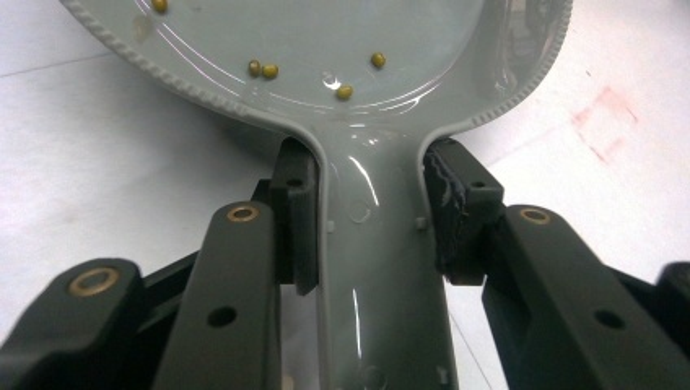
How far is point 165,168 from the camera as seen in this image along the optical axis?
0.371 ft

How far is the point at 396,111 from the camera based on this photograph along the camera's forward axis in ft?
0.36

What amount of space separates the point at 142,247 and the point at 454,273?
89 millimetres

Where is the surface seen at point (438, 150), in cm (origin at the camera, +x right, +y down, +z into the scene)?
(2.3, -1.1, 8.5)

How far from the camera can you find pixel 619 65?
19.9 cm

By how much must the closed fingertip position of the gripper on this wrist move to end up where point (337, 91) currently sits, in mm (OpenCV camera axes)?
(-7, -28, 3)

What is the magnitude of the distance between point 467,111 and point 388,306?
0.186 feet

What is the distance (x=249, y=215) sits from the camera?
0.225 ft

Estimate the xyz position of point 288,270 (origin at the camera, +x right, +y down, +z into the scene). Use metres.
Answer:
(-0.012, 0.016, 0.075)

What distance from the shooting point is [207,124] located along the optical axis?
121 mm

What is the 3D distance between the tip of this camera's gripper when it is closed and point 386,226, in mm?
27

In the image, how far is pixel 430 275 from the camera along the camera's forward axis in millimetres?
79

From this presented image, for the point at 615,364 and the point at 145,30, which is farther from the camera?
the point at 145,30

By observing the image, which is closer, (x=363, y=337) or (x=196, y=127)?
(x=363, y=337)

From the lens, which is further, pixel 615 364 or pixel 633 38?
pixel 633 38

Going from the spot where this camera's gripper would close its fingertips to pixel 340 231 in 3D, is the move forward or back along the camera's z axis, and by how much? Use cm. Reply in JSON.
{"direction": "back", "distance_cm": 2.5}

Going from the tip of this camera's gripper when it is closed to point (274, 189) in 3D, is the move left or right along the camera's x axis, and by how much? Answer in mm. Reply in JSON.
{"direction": "left", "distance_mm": 19}

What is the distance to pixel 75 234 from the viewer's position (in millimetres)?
101

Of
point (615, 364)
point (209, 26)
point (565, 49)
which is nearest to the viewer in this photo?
point (615, 364)

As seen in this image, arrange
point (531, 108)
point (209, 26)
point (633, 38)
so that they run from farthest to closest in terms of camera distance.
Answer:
point (633, 38) > point (531, 108) > point (209, 26)

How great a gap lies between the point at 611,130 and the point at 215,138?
19.2 cm

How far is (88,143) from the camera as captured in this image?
0.356 ft

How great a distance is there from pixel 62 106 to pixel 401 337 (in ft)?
0.40

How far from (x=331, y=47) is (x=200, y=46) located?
0.129ft

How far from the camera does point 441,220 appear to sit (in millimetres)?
79

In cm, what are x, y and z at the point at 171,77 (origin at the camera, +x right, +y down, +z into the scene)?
(-3.7, -2.5, 7.5)

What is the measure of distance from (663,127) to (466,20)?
150 mm
